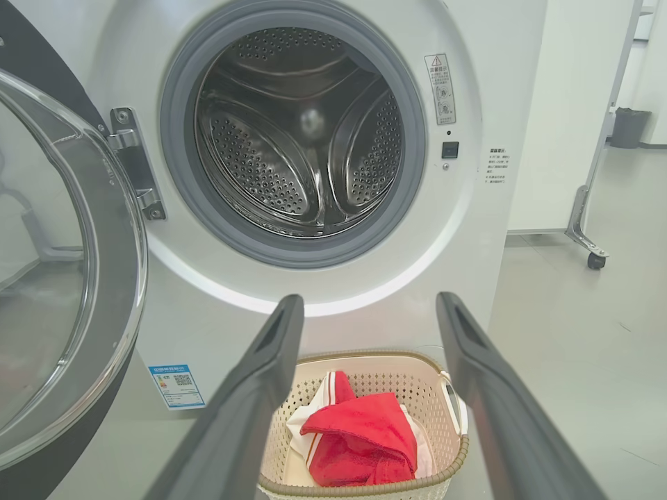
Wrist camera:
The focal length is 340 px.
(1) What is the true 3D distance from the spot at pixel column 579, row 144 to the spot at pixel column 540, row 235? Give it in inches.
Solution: 15 inches
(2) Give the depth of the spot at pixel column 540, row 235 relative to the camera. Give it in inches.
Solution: 50 inches
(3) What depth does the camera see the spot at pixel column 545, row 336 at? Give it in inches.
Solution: 34 inches
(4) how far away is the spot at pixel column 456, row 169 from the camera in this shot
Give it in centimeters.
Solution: 45 centimeters
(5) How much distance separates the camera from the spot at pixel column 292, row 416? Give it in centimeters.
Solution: 56 centimeters
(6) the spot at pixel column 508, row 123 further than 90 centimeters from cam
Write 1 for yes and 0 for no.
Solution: 0
